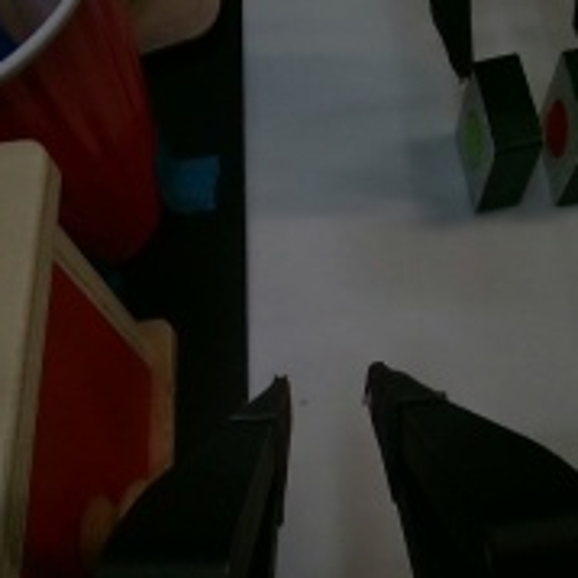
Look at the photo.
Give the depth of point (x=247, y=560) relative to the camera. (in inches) 3.2 inches.
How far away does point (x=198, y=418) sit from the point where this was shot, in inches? 7.4 inches.
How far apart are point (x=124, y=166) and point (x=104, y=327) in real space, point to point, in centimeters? 4.9 centimeters.
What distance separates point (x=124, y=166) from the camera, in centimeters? 18.0 centimeters.
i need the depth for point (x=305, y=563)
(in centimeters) 16.5 centimeters.
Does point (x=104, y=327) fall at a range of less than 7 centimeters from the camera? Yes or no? No.
